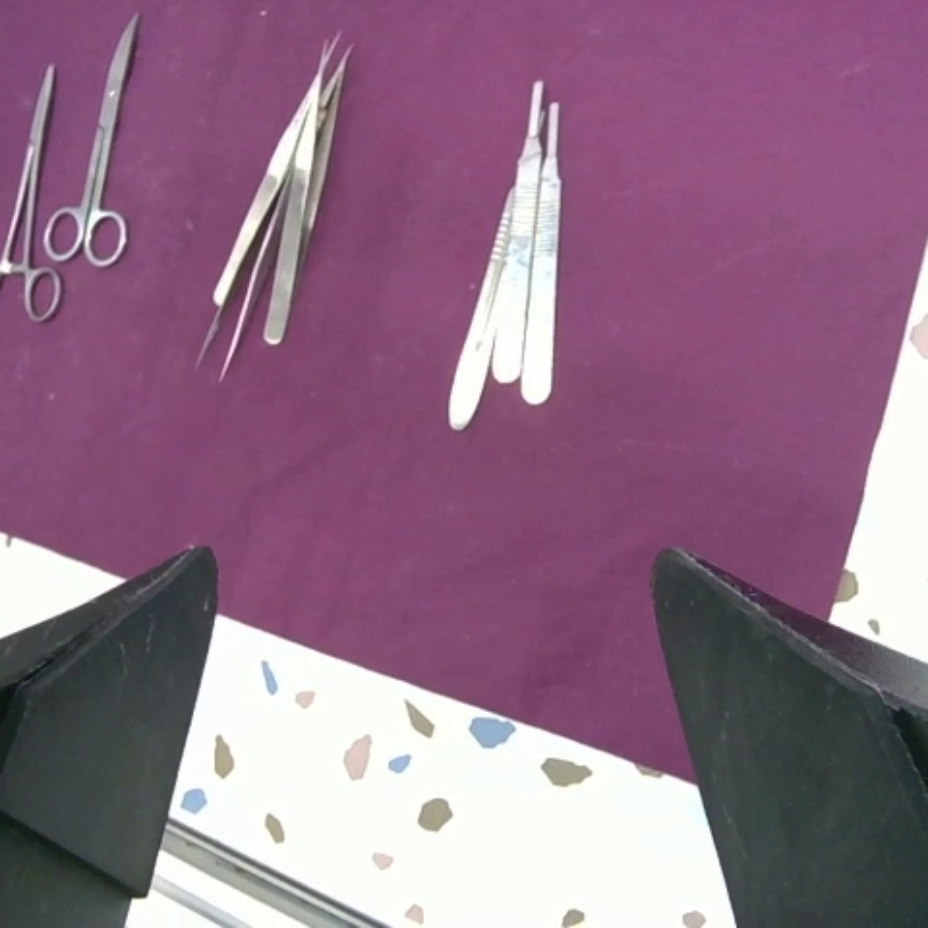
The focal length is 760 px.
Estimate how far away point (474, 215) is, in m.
0.321
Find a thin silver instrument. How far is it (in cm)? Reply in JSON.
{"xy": [544, 294], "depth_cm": 30.7}
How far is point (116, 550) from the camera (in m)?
0.369
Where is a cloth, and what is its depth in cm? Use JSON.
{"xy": [754, 145], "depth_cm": 28.6}
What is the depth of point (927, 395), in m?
0.260
